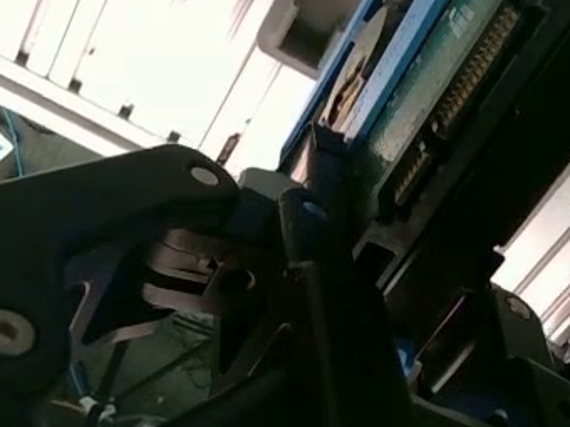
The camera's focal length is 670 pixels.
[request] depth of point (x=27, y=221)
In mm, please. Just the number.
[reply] 86
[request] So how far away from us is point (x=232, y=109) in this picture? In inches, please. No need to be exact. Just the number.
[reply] 20
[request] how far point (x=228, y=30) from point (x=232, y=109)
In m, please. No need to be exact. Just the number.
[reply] 0.06
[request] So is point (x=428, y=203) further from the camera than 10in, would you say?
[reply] no
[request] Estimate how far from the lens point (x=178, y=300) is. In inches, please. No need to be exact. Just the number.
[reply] 4
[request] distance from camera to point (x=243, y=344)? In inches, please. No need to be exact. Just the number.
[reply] 4
